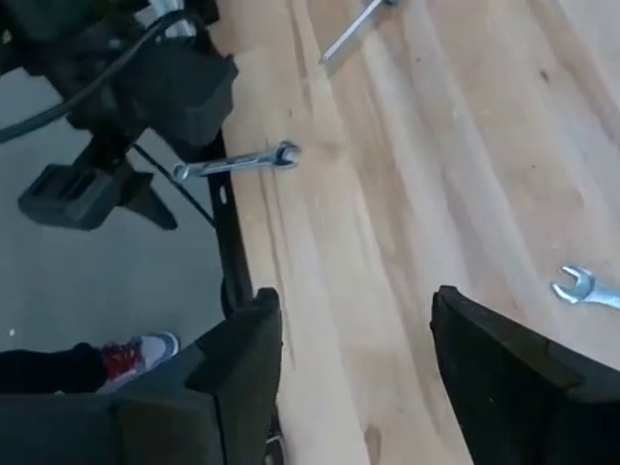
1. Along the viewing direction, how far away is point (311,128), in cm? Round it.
33 cm.
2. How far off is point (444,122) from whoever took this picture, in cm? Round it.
30 cm.
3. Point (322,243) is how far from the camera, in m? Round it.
0.30 m.
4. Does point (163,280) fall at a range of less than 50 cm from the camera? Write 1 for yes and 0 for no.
0
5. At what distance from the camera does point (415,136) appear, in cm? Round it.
30 cm.
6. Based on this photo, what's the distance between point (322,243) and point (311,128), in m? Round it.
0.09 m.
